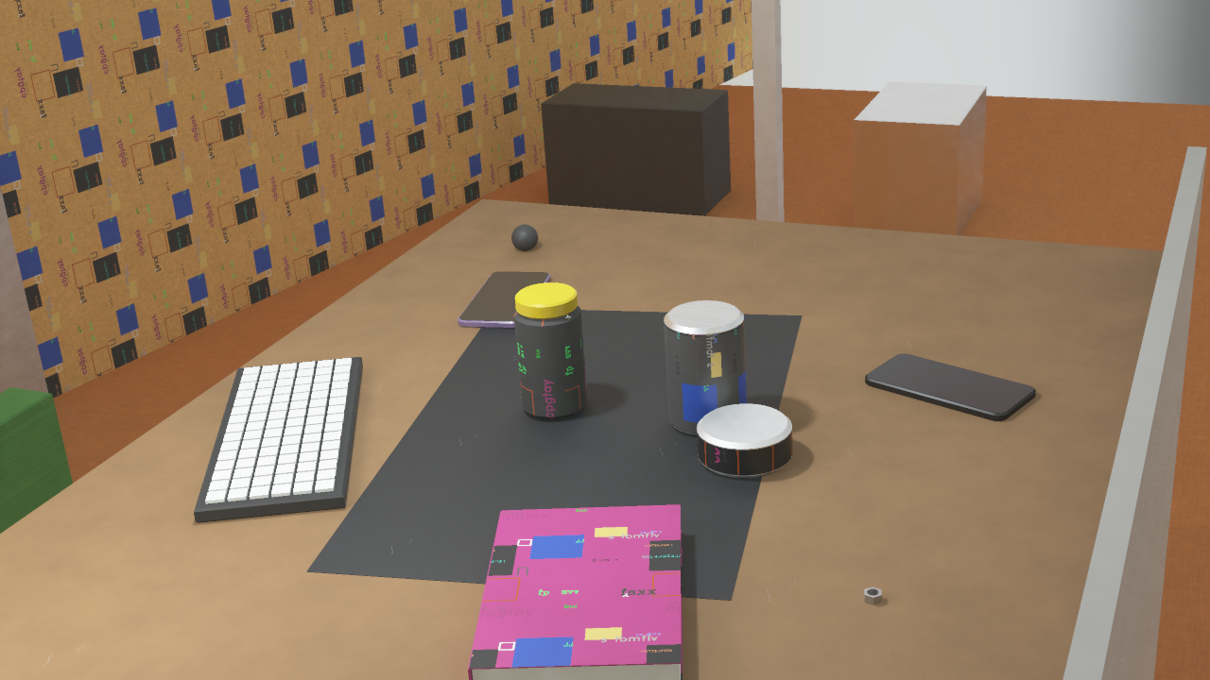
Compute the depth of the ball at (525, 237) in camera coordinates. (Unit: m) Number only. 1.88
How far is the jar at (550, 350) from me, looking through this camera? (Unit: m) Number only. 1.43
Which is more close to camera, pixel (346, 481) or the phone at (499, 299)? pixel (346, 481)
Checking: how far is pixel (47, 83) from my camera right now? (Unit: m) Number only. 3.59
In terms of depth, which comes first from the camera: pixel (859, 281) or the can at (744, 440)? can at (744, 440)
